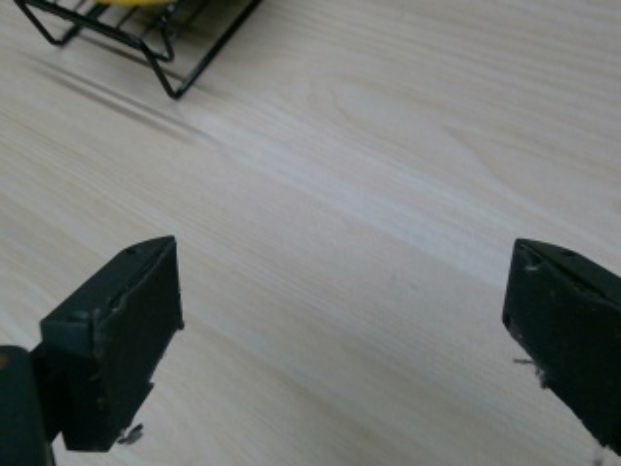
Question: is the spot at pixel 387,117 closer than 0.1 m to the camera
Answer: no

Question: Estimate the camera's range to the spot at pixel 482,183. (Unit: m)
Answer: 0.210 m

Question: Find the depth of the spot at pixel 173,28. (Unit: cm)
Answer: 28.0 cm

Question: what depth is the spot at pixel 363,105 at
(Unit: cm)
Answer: 23.7 cm

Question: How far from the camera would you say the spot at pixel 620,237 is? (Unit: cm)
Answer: 19.2 cm

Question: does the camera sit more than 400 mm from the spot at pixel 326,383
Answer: no

